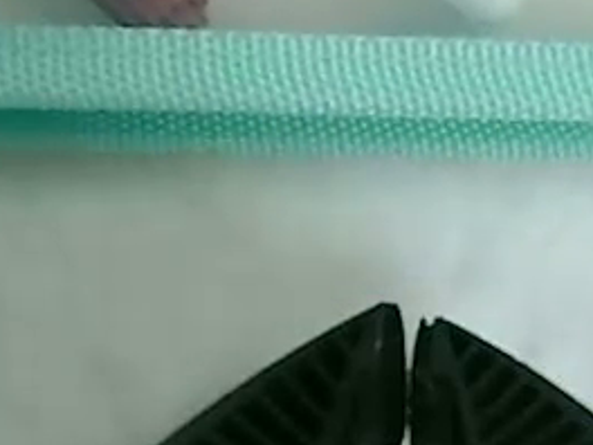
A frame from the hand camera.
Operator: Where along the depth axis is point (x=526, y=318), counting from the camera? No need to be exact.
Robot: approximately 6 in
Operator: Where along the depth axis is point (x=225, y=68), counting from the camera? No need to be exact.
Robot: approximately 6 in
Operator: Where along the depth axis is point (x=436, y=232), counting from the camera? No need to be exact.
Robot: approximately 6 in
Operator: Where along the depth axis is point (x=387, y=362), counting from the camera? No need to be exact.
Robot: approximately 5 in
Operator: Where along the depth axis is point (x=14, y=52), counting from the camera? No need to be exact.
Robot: approximately 6 in
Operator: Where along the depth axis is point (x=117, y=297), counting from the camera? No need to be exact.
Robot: approximately 6 in
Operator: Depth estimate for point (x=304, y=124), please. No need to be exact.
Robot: approximately 6 in
